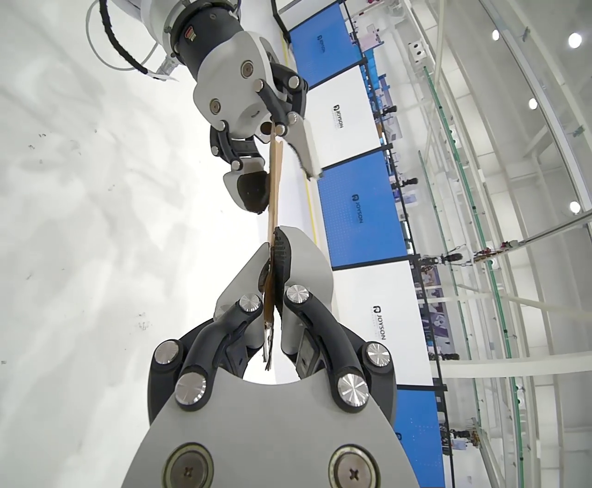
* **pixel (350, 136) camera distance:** 3086 millimetres
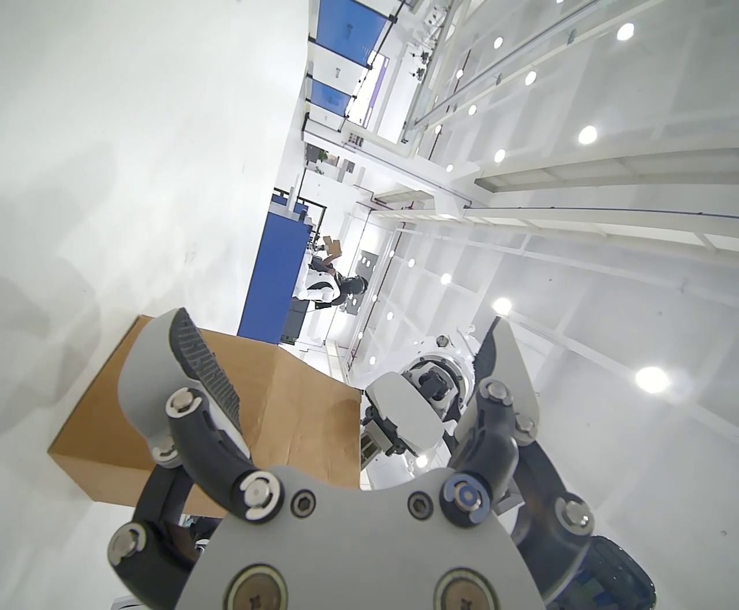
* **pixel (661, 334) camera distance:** 5040 millimetres
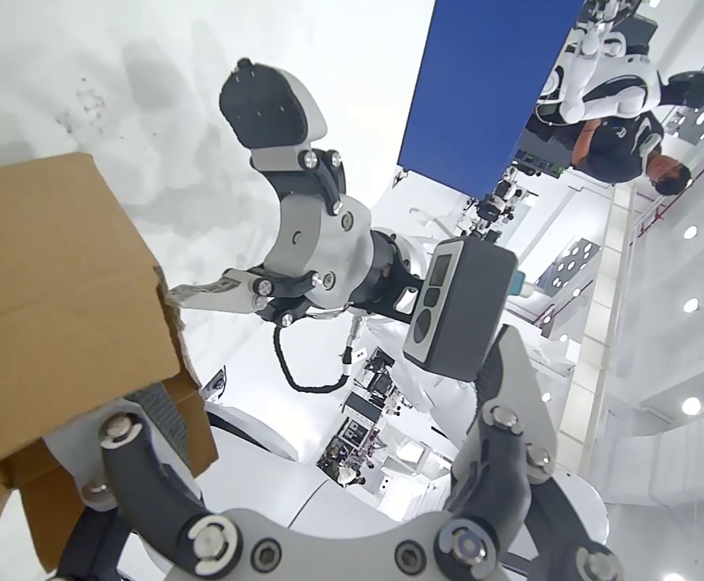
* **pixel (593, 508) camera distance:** 450 millimetres
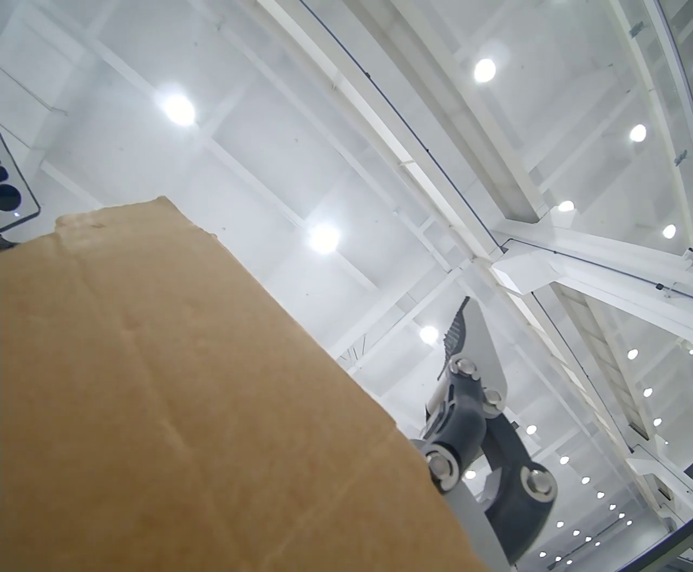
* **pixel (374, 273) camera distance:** 6705 millimetres
